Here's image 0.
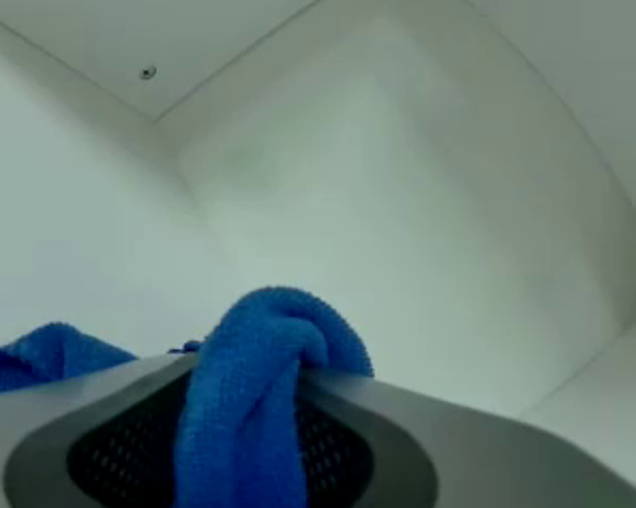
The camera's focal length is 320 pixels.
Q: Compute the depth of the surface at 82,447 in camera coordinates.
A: 0.051 meters
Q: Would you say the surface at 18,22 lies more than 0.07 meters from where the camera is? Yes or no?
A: yes
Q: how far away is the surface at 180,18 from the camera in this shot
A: 0.181 meters
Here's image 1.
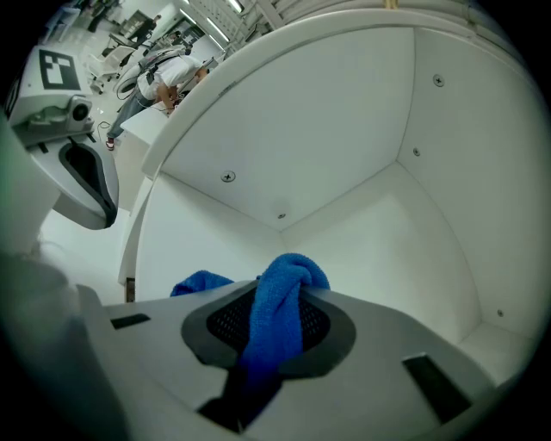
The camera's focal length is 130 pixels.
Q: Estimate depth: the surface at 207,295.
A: 0.067 meters
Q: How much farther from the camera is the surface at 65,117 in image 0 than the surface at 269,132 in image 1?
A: 0.030 meters
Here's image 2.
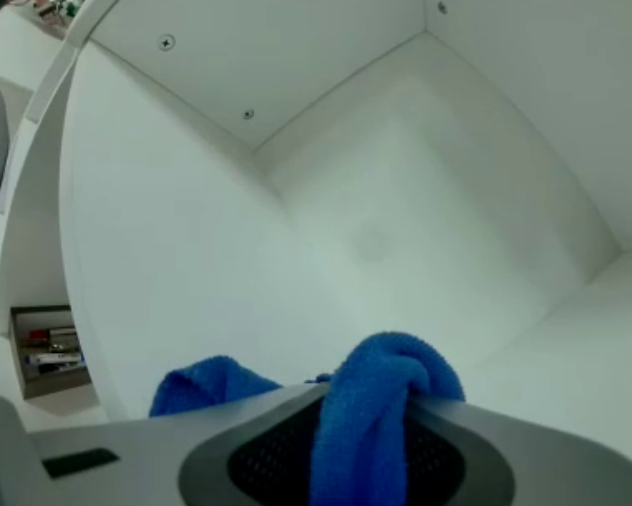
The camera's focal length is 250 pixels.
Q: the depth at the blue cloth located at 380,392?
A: 0.076 meters
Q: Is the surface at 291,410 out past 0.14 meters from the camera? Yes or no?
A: no
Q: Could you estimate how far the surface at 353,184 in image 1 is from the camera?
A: 0.228 meters
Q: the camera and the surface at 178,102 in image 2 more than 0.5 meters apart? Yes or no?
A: no
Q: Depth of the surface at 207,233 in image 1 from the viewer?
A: 0.116 meters
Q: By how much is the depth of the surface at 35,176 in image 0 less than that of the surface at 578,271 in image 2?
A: 0.079 meters
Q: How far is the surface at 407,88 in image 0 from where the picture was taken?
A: 0.244 meters
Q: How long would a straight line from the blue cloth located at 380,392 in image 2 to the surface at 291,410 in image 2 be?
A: 0.033 meters
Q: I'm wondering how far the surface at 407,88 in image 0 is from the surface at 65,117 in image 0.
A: 0.250 meters
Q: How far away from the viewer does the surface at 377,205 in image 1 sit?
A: 0.204 meters
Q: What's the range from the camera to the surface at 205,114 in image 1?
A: 0.074 meters
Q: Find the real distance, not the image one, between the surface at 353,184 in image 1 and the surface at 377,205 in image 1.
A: 0.061 meters
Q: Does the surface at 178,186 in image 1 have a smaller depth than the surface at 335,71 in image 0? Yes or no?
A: yes
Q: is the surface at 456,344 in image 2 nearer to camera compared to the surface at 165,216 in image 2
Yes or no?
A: no
